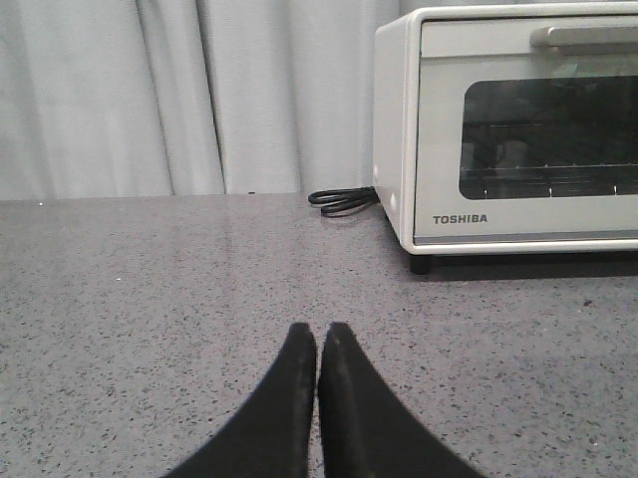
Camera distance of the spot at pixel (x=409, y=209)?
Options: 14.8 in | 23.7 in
14.8 in

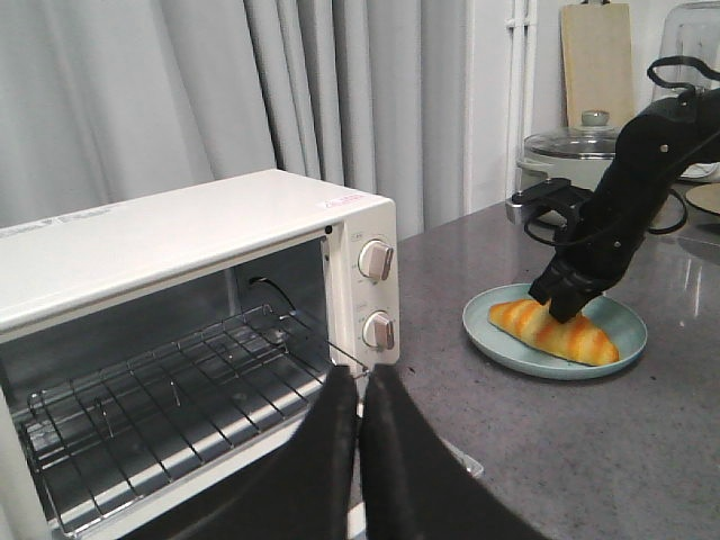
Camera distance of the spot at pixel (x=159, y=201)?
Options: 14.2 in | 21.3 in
21.3 in

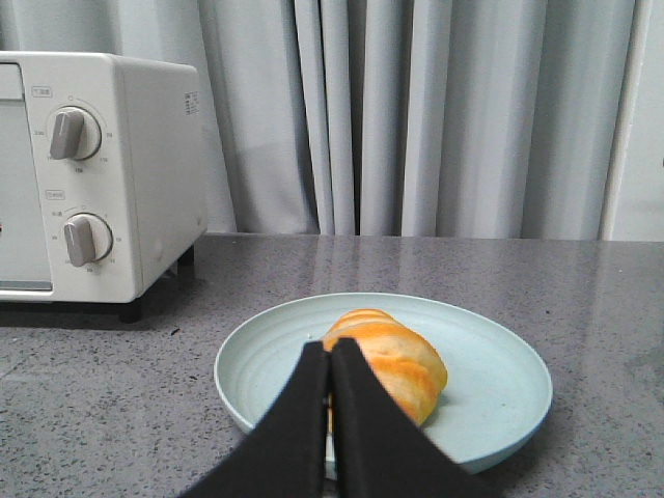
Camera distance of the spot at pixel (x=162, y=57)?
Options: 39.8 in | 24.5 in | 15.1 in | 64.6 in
24.5 in

